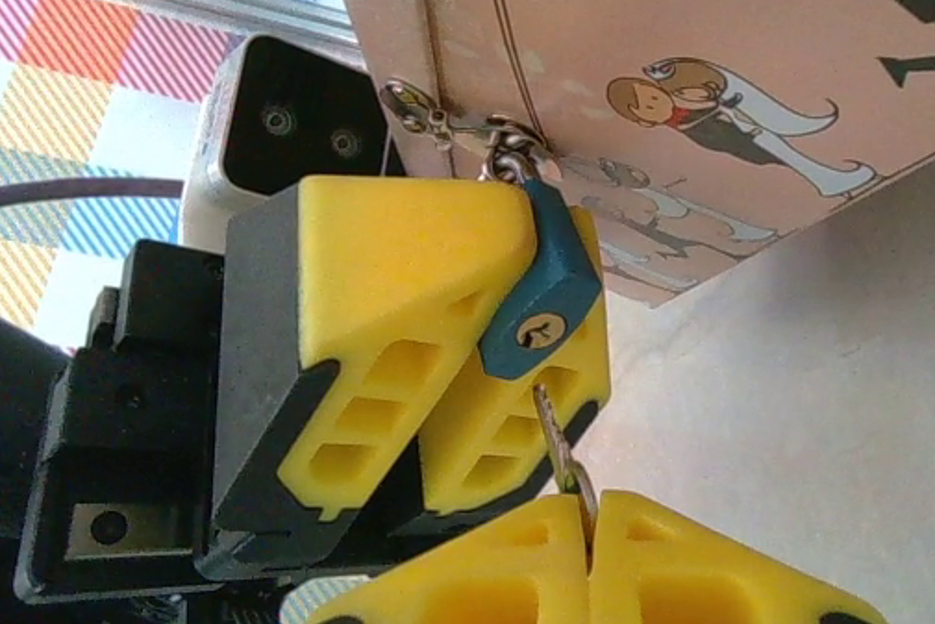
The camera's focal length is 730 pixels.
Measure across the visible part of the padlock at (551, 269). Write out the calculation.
Actual size ≈ 2.9 cm
Endpoints: (525, 375), (567, 208)
Apparent size = sqrt((567 - 525)^2 + (375 - 208)^2) = 172 px
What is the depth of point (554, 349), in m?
0.120
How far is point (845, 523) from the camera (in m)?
0.198
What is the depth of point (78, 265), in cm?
67.3
